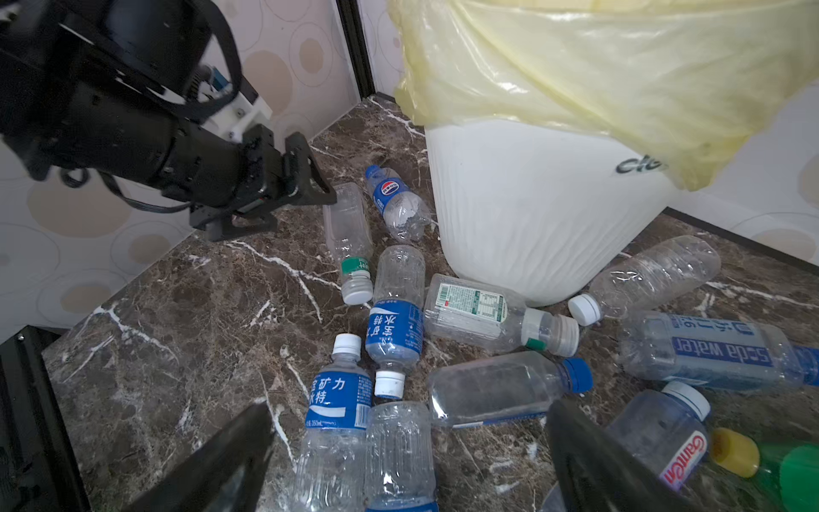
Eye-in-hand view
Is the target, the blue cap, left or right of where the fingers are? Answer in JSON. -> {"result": "right"}
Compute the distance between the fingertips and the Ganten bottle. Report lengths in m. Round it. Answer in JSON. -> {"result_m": 0.28}
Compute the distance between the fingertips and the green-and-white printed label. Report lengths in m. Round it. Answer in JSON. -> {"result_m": 0.22}
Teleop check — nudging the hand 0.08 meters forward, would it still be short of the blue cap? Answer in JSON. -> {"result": true}
